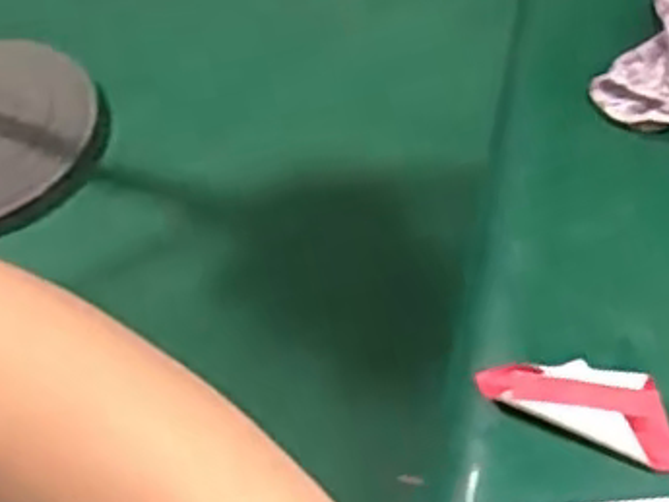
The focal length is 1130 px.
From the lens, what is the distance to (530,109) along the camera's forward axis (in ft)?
2.40

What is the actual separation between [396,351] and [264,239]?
0.26 metres

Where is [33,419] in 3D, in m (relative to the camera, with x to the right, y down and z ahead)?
(-0.073, 0.041, 0.289)

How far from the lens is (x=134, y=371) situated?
0.31m

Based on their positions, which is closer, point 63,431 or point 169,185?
point 63,431

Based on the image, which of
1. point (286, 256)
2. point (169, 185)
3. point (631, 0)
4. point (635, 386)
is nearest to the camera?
point (635, 386)

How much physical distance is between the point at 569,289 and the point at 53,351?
15.34 inches

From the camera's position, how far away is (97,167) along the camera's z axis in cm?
176.6

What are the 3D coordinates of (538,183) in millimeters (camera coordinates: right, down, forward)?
(128, -43, 698)

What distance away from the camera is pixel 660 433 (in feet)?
1.87

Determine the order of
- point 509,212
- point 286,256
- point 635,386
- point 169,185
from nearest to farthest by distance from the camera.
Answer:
point 635,386, point 509,212, point 286,256, point 169,185

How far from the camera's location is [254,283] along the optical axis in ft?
4.97

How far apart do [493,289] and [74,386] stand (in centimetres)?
37.4

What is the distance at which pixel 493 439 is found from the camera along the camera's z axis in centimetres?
59.1

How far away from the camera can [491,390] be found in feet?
1.93

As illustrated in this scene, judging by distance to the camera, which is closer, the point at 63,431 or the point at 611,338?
the point at 63,431

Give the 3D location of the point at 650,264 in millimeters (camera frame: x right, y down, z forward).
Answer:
(184, 8, 641)

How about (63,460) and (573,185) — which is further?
(573,185)

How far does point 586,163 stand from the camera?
2.288ft

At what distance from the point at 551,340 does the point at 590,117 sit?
0.18m

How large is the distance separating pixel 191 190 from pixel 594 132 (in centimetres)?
107.7

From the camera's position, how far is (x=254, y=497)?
0.981 feet

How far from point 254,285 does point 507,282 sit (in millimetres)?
900
